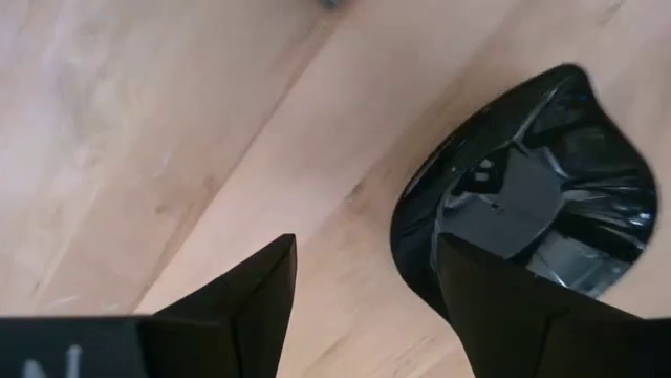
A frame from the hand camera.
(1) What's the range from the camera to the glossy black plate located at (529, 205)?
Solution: 132 millimetres
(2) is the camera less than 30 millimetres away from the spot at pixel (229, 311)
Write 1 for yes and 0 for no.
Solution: 0
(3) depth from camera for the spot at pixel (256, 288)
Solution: 69 millimetres
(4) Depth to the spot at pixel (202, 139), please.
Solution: 148 millimetres
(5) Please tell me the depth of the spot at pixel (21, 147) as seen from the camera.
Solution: 158 millimetres
